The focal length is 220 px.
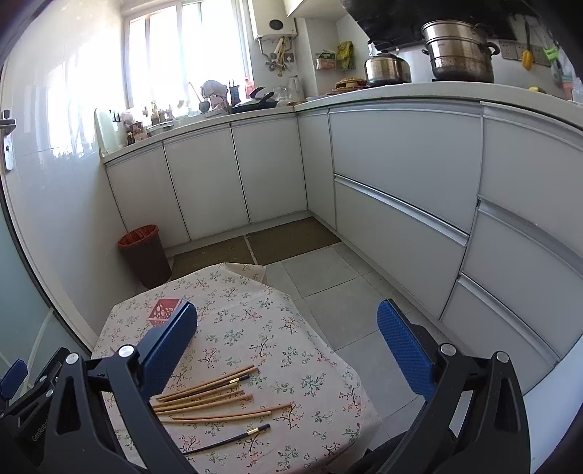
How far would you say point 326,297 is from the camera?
0.919 m

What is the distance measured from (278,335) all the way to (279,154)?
1108mm

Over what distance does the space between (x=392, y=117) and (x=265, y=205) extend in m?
1.000

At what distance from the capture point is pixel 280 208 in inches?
58.10

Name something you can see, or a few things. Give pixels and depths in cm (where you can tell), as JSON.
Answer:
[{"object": "holder", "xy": [163, 312], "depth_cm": 47.3}, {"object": "dark chopstick", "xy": [230, 440]}, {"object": "wooden chopsticks", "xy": [208, 399], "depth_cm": 33.7}]

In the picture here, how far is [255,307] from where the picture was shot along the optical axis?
0.563 m

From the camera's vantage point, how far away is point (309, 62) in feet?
4.309

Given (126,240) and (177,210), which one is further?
(177,210)

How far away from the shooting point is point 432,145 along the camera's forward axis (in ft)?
1.514

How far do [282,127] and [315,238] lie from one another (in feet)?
2.316

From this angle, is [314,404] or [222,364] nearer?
[314,404]

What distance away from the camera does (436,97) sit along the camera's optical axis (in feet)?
1.225

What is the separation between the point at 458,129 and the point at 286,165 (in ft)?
3.567

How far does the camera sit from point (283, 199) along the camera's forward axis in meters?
1.450

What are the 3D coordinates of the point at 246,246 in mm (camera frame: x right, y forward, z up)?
(-253, 1368, -36)

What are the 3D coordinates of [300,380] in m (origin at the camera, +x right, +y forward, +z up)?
(0.024, 0.371, -0.267)

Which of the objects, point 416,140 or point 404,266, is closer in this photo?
point 416,140

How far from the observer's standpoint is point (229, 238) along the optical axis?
147.6 cm
